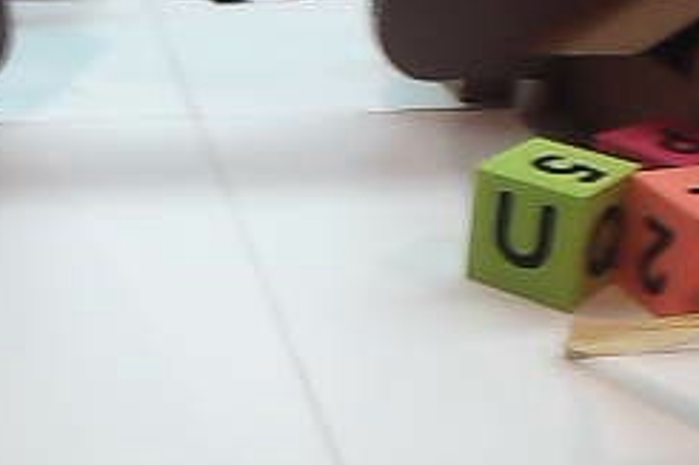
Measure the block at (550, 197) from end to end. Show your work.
Real size ≈ 6.9 cm
Edges: (530, 296), (562, 143)
Size in the image = sqrt((562 - 530)^2 + (296 - 143)^2) = 156 px
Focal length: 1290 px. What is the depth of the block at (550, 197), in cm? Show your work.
Distance from the camera = focal length * real size / size in the image = 1290 * 6.9 / 156 = 57.1 cm
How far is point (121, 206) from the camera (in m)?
0.630
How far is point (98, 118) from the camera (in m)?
0.747
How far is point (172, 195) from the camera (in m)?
0.643
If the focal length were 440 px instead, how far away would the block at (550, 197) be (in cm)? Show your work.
Distance from the camera = focal length * real size / size in the image = 440 * 6.9 / 156 = 19.5 cm
